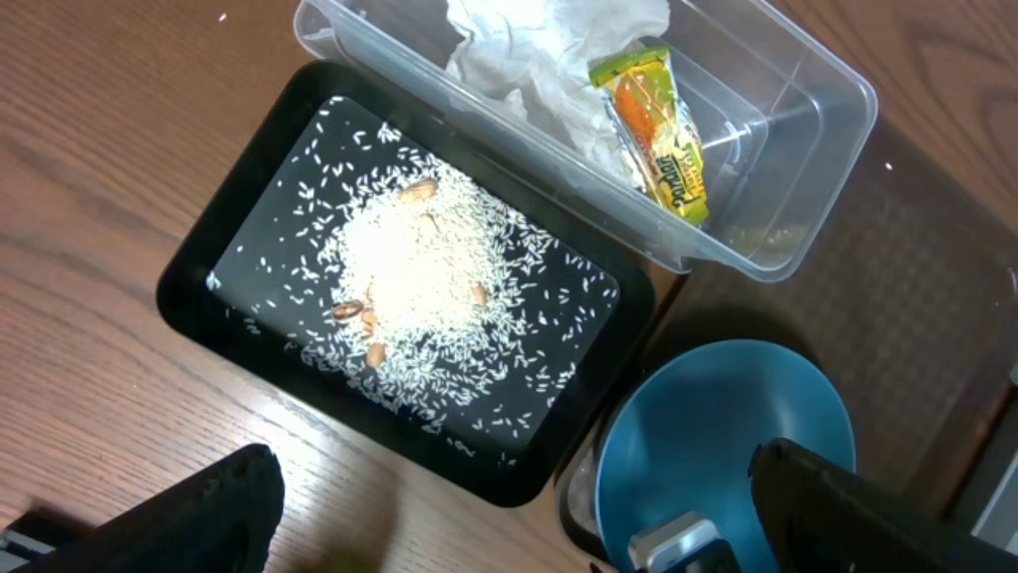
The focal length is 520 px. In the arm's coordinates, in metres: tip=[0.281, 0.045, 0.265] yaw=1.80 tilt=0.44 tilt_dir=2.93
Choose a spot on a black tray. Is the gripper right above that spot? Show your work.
Black tray: pixel (503, 483)
Going straight down, the gripper lands at: (433, 313)
Gap right in the picture ≈ 0.048 m
Gap up in the picture ≈ -0.123 m
Picture right, in the arm's axes = (cos(yaw), sin(yaw)) = (cos(1.80), sin(1.80)) = (-0.227, 0.974)
Picture up, in the arm's axes = (-sin(yaw), cos(yaw)) = (-0.974, -0.227)
Move = gap right × picture right + gap up × picture up = 0.048 × (-0.227, 0.974) + (-0.123) × (-0.974, -0.227) = (0.109, 0.075) m
Target = tip + move = (0.281, 0.045) + (0.109, 0.075) = (0.390, 0.120) m
Length of the move = √(0.109² + 0.075²) = 0.132 m
Lined up (within 0.02 m)? 0.132 ≥ 0.02, so no
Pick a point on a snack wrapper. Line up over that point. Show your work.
Snack wrapper: pixel (648, 110)
Going straight down, the gripper lands at: (433, 313)
Gap right in the picture ≈ 0.138 m
Gap up in the picture ≈ 0.136 m
Picture right, in the arm's axes = (cos(yaw), sin(yaw)) = (cos(1.80), sin(1.80)) = (-0.227, 0.974)
Picture up, in the arm's axes = (-sin(yaw), cos(yaw)) = (-0.974, -0.227)
Move = gap right × picture right + gap up × picture up = 0.138 × (-0.227, 0.974) + 0.136 × (-0.974, -0.227) = (-0.164, 0.104) m
Target = tip + move = (0.281, 0.045) + (-0.164, 0.104) = (0.117, 0.149) m
Length of the move = √((-0.164)² + 0.104²) = 0.194 m
Already lined up (within 0.02 m)? 0.194 ≥ 0.02, so no
